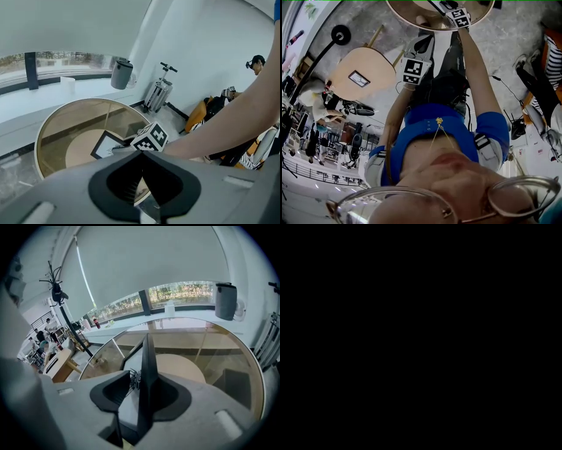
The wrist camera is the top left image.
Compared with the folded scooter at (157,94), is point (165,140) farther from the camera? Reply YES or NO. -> NO
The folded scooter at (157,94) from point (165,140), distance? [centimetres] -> roughly 106.6 centimetres
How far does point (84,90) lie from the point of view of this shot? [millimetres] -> roughly 691 millimetres
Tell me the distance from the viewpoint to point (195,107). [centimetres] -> roughly 166.7 centimetres
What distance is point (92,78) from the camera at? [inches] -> roughly 34.3 inches
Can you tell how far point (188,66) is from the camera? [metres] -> roughly 1.466 metres
